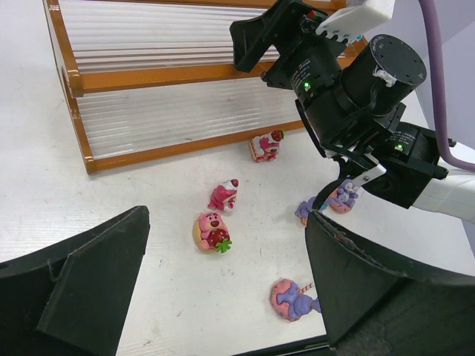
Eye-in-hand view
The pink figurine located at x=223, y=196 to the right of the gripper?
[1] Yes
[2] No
[2] No
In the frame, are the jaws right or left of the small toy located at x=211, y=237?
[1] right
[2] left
[1] right
